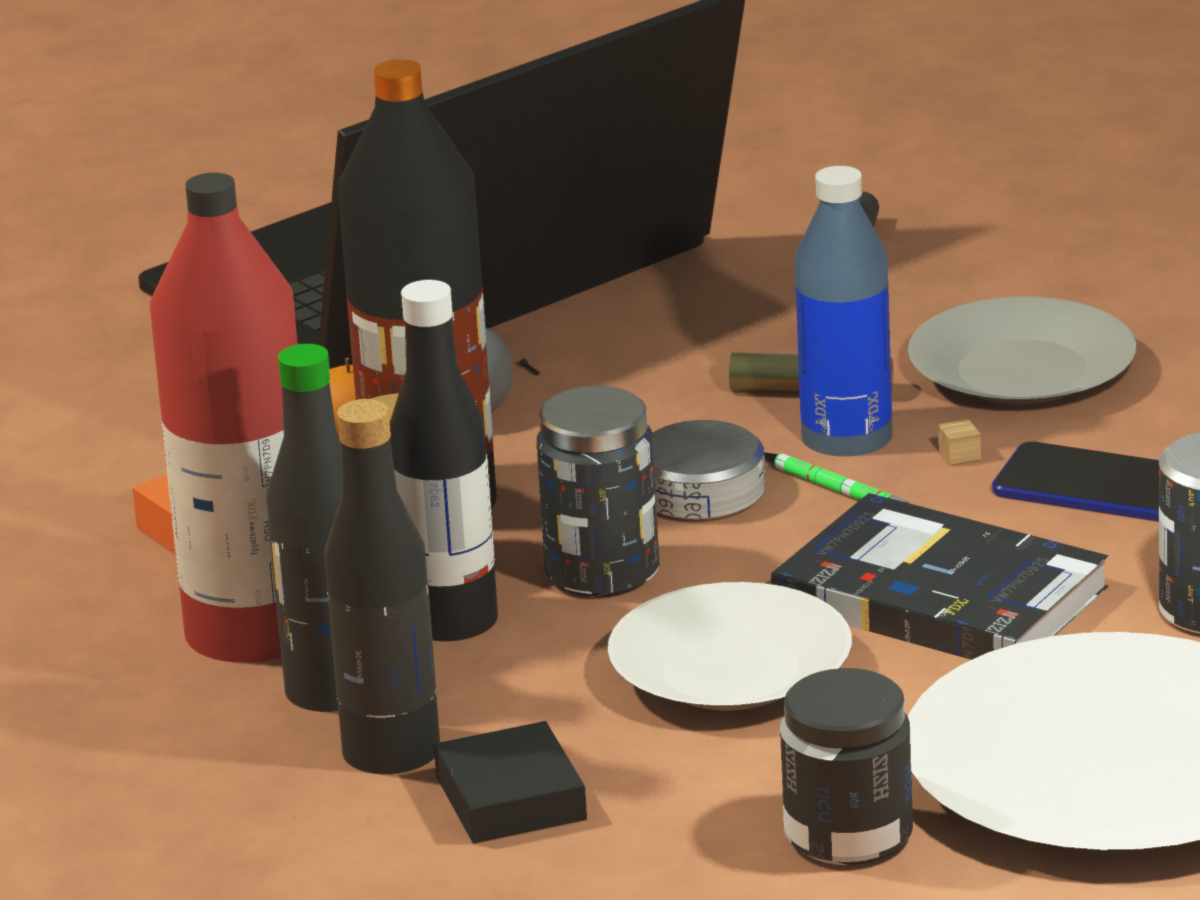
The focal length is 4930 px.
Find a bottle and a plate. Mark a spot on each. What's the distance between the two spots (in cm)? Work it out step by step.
Bottle: pixel (843, 323), depth ≈ 324.4 cm
Plate: pixel (728, 643), depth ≈ 307.1 cm
Gap across the image ≈ 21.9 cm
Depth gap = 324.4 - 307.1 = 17.3 cm
Distance = √(gap across the image² + depth gap²) = √(21.9² + 17.3²) = 27.9 cm
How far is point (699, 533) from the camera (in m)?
3.207
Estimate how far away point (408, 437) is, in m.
3.040
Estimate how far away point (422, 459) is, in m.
3.040
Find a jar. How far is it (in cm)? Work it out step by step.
Pixel: (846, 766)
Edges: (843, 668), (848, 864)
Size in pixels = √((848 - 843)² + (864 - 668)²) = 196 px
True size ≈ 11.3 cm
Depth = focal length · true size / size in pixels = 4930 · 11.3 / 196 = 284.2 cm
